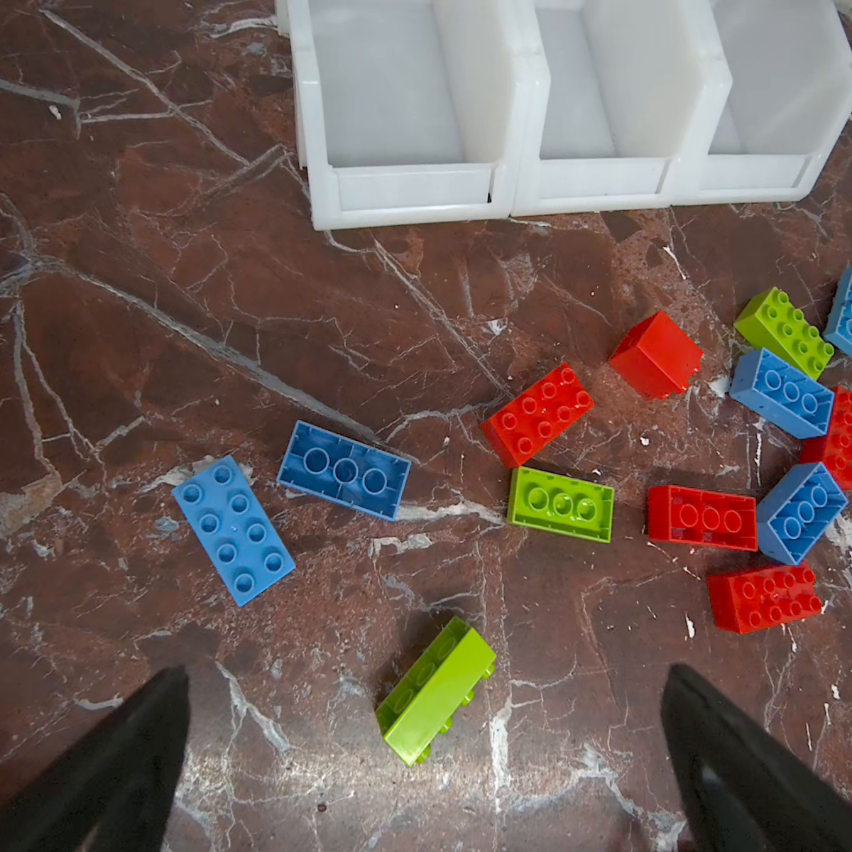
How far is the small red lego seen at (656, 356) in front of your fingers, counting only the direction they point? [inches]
The remaining forward travel before the fingers are even with the small red lego seen at (656, 356) is 8.7 inches.
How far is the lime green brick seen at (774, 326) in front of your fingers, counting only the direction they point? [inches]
The remaining forward travel before the fingers are even with the lime green brick seen at (774, 326) is 10.6 inches.
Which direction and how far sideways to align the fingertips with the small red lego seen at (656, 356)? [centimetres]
The left/right displacement of the small red lego seen at (656, 356) relative to the tool tip is 14.9 centimetres to the right.
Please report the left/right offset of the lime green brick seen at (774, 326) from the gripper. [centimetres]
The lateral shift required before the jaws line up with the lime green brick seen at (774, 326) is 25.5 centimetres to the right.
